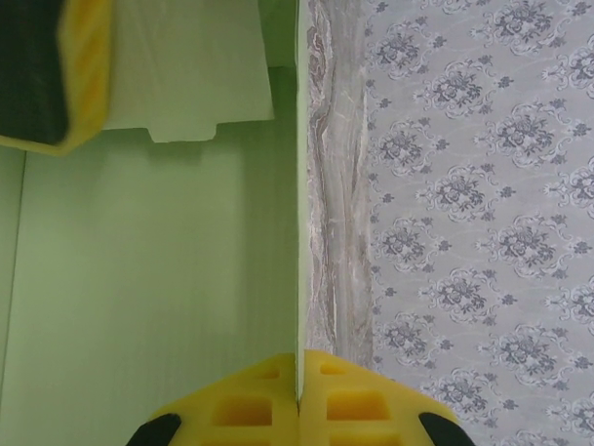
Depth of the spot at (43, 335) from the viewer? 12.8cm
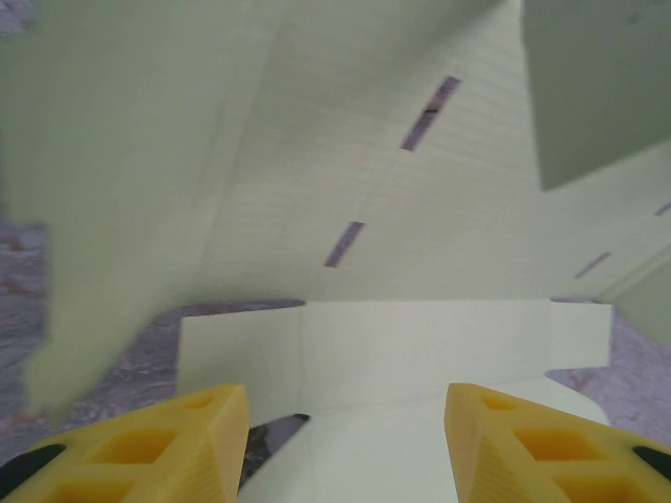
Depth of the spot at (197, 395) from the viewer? 8.3cm
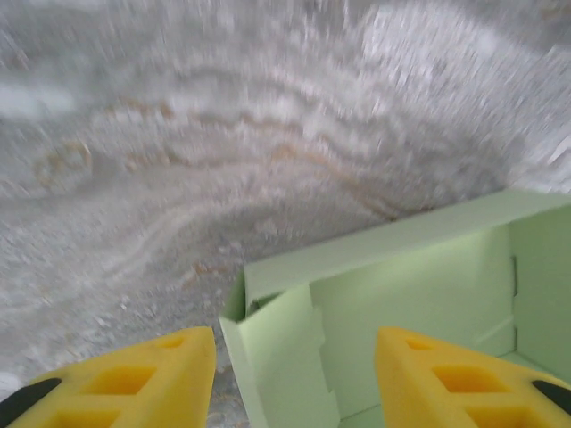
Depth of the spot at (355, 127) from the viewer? 16.0cm
